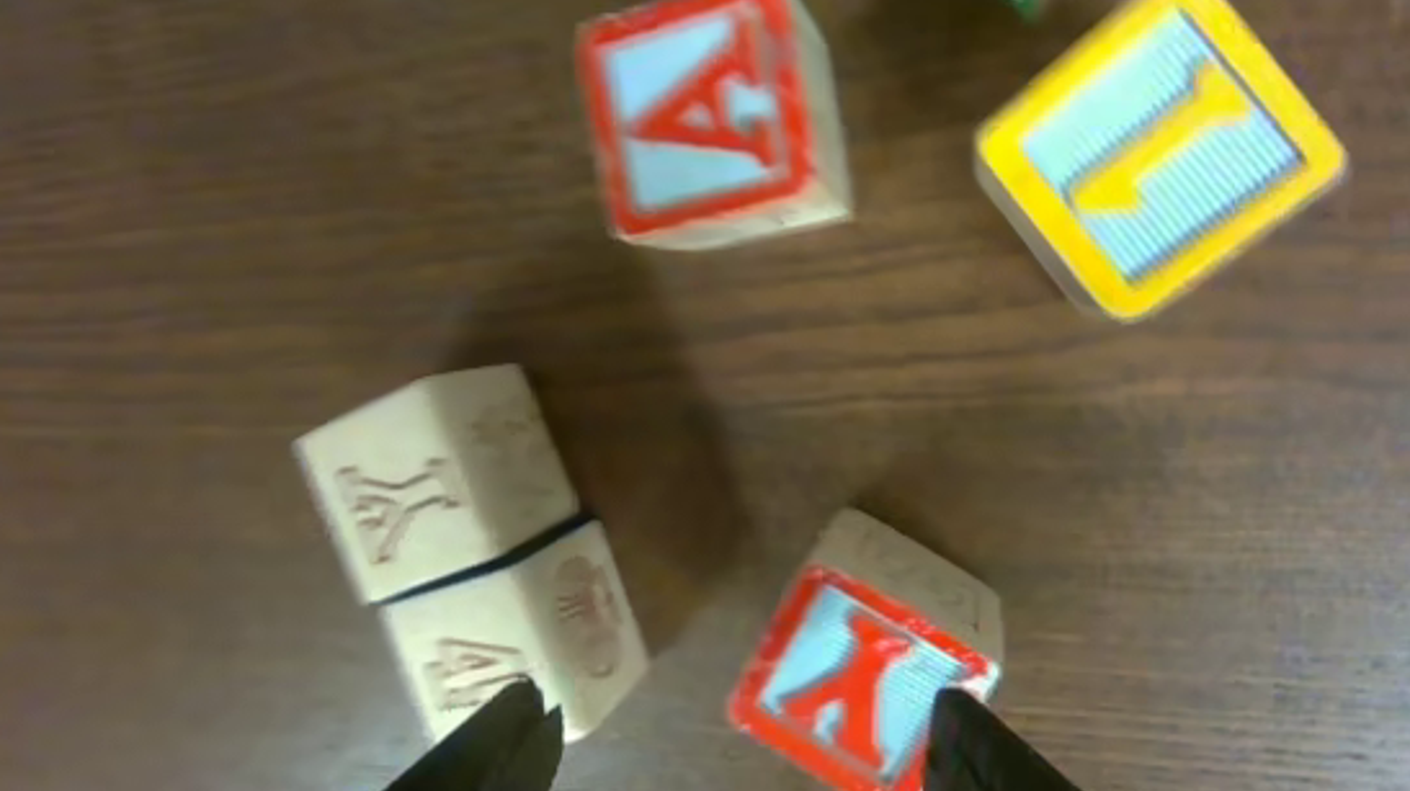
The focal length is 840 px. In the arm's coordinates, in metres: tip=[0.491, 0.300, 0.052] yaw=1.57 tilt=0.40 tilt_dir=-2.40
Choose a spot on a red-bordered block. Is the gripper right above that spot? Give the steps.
Red-bordered block: pixel (857, 663)
Where the gripper would land: (783, 642)
Gap right in the picture ≈ 0.011 m
Gap up in the picture ≈ -0.001 m
Picture right, in the arm's axes = (cos(yaw), sin(yaw)) = (cos(1.57), sin(1.57)) = (0.001, 1.000)
Picture up, in the arm's axes = (-sin(yaw), cos(yaw)) = (-1.000, 0.001)
Move = gap right × picture right + gap up × picture up = 0.011 × (0.001, 1.000) + (-0.001) × (-1.000, 0.001) = (0.001, 0.011) m
Target = tip + move = (0.491, 0.300) + (0.001, 0.011) = (0.492, 0.311) m
Length of the move = √(0.001² + 0.011²) = 0.011 m
Lined up (within 0.02 m)? 0.011 < 0.02, so yes
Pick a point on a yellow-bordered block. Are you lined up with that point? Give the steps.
Yellow-bordered block: pixel (1161, 140)
Where the gripper would land: (783, 642)
Gap right in the picture ≈ 0.045 m
Gap up in the picture ≈ 0.068 m
Picture right, in the arm's axes = (cos(yaw), sin(yaw)) = (cos(1.57), sin(1.57)) = (0.001, 1.000)
Picture up, in the arm's axes = (-sin(yaw), cos(yaw)) = (-1.000, 0.001)
Move = gap right × picture right + gap up × picture up = 0.045 × (0.001, 1.000) + 0.068 × (-1.000, 0.001) = (-0.068, 0.045) m
Target = tip + move = (0.491, 0.300) + (-0.068, 0.045) = (0.423, 0.345) m
Length of the move = √((-0.068)² + 0.045²) = 0.082 m
Lined up (within 0.02 m)? 0.082 ≥ 0.02, so no
